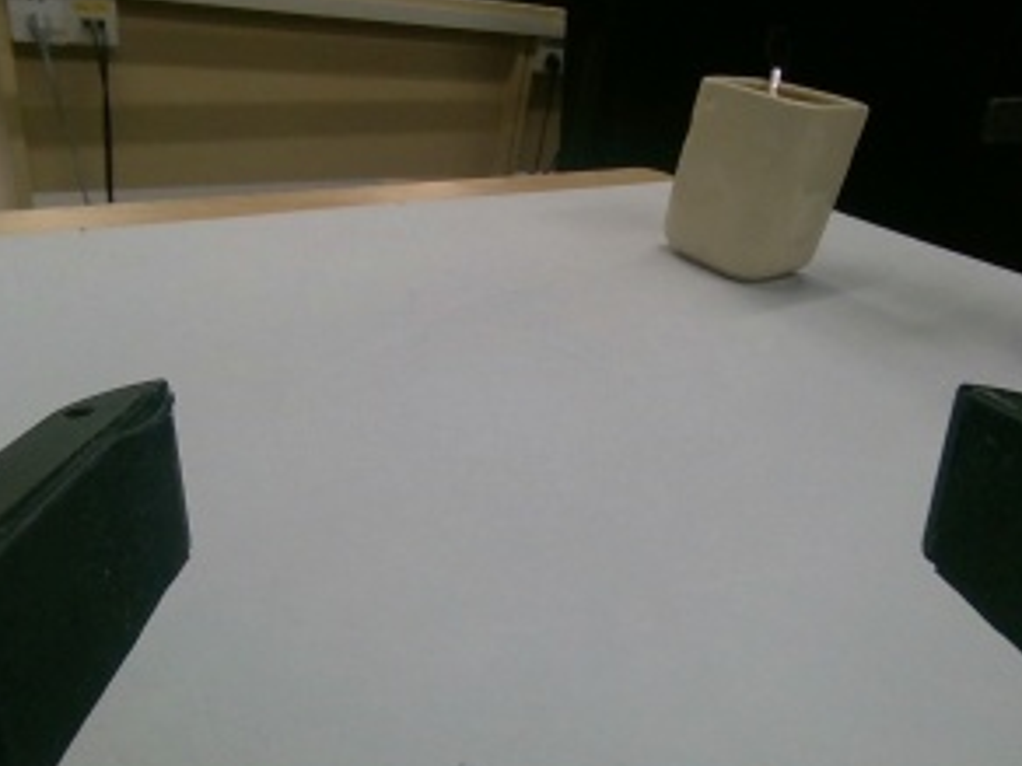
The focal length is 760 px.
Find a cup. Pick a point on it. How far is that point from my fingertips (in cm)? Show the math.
Where the fingertips would meet: pixel (540, 449), depth ~ 11.4 cm
Cup: pixel (771, 141), depth ~ 43.1 cm
Forward = object depth - fingertip depth = 43.1 - 11.4 = 31.7 cm
Right of the fingertips ~ 15.8 cm
Down from the fingertips ~ -15.4 cm
Straight-line distance = sqrt(forward**2 + right**2 + down**2) = sqrt(31.7**2 + 15.8**2 + (-15.4)**2) = 38.6 cm
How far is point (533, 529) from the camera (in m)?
0.24
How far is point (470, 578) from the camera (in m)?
0.22
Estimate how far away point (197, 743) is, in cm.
16.4
